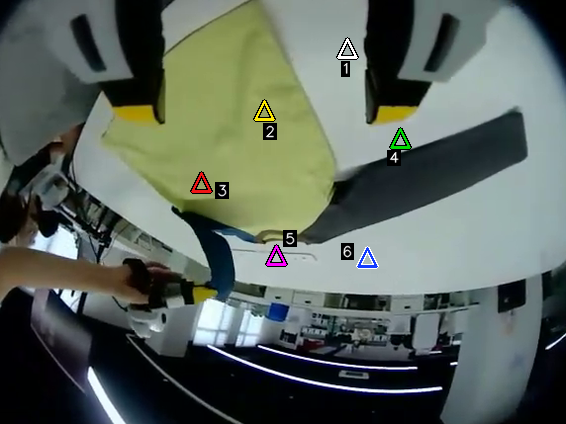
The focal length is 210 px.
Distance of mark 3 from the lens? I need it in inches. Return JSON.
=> {"estimate_in": 13.6}
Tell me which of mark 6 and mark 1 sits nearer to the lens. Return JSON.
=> {"estimate": "mark 1"}
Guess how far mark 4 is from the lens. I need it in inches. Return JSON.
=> {"estimate_in": 7.6}
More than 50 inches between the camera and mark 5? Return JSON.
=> {"estimate": false}
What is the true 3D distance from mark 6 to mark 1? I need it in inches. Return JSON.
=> {"estimate_in": 19.3}
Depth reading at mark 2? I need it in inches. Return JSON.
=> {"estimate_in": 7.8}
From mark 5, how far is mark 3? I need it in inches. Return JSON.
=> {"estimate_in": 14.5}
